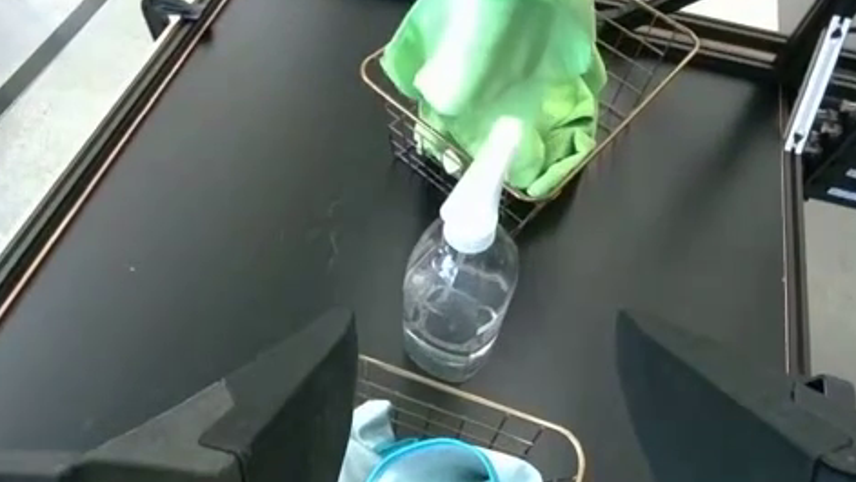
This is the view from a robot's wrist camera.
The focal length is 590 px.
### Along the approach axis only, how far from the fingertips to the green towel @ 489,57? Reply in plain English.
Approximately 35.8 cm.

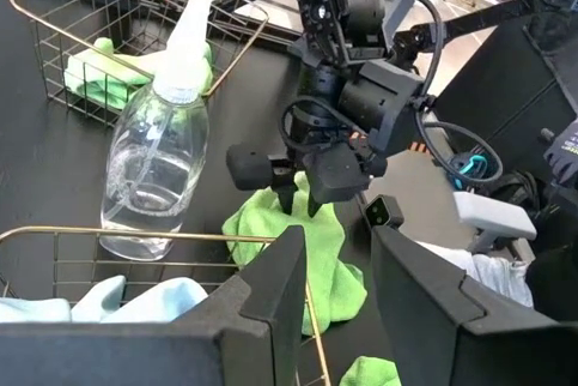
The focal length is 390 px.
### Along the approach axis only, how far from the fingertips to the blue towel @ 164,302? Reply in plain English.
Approximately 6.6 cm.

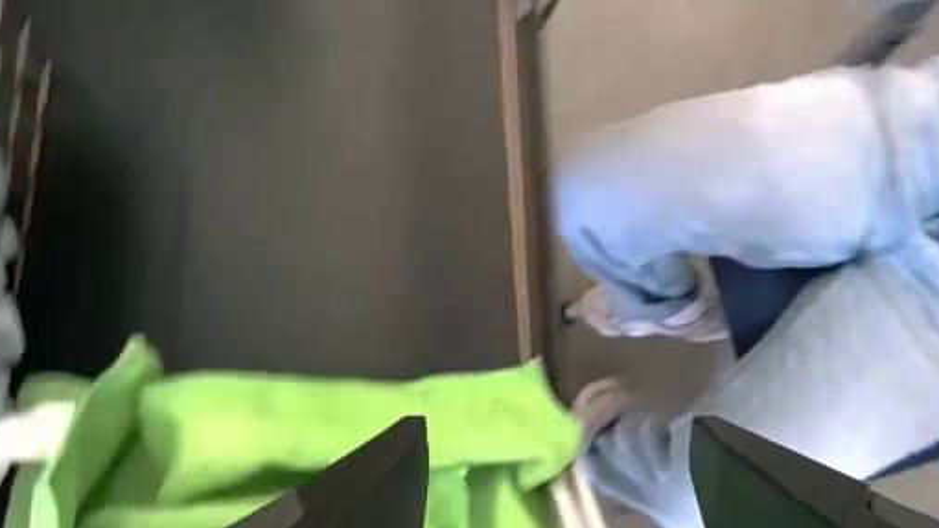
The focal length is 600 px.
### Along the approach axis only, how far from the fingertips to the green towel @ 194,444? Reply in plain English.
Approximately 10.6 cm.

